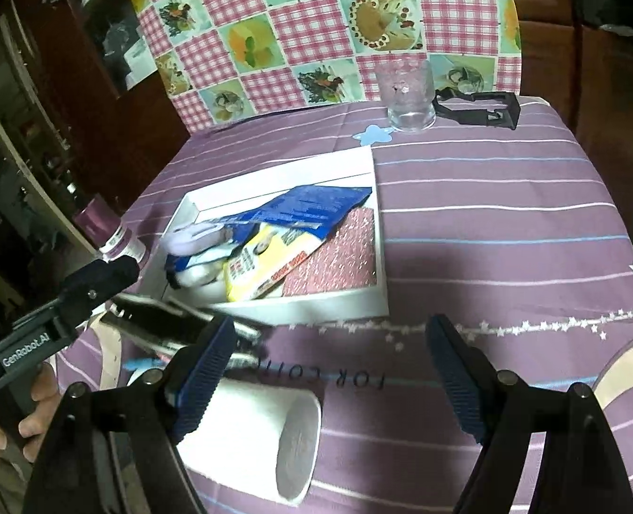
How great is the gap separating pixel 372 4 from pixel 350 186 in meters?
0.300

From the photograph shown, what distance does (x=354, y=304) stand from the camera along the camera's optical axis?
203mm

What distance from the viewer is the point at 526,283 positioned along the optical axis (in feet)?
0.615

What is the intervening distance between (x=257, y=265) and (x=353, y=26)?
1.317ft

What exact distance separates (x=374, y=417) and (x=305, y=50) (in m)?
0.534

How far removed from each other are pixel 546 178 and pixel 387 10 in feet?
1.086

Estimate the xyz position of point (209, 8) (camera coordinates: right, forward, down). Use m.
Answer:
(-0.205, 0.361, -0.452)

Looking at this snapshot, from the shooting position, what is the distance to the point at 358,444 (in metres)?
0.163

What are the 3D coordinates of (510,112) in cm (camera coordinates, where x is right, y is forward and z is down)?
(27.2, 30.3, -20.0)

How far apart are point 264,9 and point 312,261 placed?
1.444 ft

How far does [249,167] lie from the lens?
1.500 feet

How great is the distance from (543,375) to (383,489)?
0.130 m

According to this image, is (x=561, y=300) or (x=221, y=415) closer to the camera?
(x=221, y=415)

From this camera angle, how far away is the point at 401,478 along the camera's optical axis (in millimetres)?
139

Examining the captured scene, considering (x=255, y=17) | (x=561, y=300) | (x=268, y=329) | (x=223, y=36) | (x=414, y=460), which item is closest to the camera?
(x=414, y=460)

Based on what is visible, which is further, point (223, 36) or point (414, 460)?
point (223, 36)

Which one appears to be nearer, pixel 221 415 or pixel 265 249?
pixel 221 415

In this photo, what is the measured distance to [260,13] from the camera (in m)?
0.361

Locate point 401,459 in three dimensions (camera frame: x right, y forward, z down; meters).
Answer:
(0.052, 0.147, 0.131)

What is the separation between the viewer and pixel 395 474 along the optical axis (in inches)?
5.58

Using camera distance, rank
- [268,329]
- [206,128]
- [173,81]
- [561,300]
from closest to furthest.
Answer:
[561,300] < [268,329] < [173,81] < [206,128]

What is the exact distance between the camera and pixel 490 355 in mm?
168

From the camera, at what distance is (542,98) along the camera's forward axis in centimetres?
34.4
